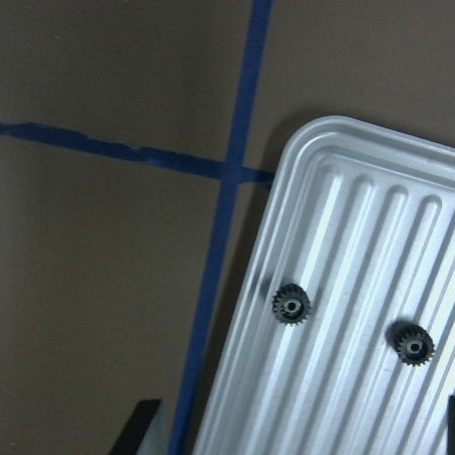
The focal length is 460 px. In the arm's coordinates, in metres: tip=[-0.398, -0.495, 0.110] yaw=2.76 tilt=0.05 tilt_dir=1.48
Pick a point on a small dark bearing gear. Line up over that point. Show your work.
Small dark bearing gear: pixel (292, 306)
Going straight down, the gripper lands at: (288, 320)
Gap right in the image ≈ 0.001 m
Gap up in the image ≈ 0.007 m
Image right, in the arm's axes = (cos(yaw), sin(yaw)) = (cos(2.76), sin(2.76)) = (-0.928, 0.372)
Image up, in the arm's axes = (-sin(yaw), cos(yaw)) = (-0.372, -0.928)
Move = gap right · image right + gap up · image up = 0.001 · (-0.928, 0.372) + 0.007 · (-0.372, -0.928) = (-0.004, -0.006) m
Target = tip + move = (-0.398, -0.495) + (-0.004, -0.006) = (-0.402, -0.501) m
Distance to move = √((-0.004)² + (-0.006)²) = 0.007 m
Already lined up (within 0.02 m)? 0.007 < 0.02, so yes
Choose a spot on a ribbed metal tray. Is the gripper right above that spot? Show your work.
Ribbed metal tray: pixel (394, 225)
Going straight down, the gripper lands at: (288, 320)
Gap right in the image ≈ 0.062 m
Gap up in the image ≈ 0.051 m
Image right, in the arm's axes = (cos(yaw), sin(yaw)) = (cos(2.76), sin(2.76)) = (-0.928, 0.372)
Image up, in the arm's axes = (-sin(yaw), cos(yaw)) = (-0.372, -0.928)
Move = gap right · image right + gap up · image up = 0.062 · (-0.928, 0.372) + 0.051 · (-0.372, -0.928) = (-0.077, -0.024) m
Target = tip + move = (-0.398, -0.495) + (-0.077, -0.024) = (-0.475, -0.519) m
Distance to move = √((-0.077)² + (-0.024)²) = 0.081 m
Lined up (within 0.02 m)? 0.081 ≥ 0.02, so no
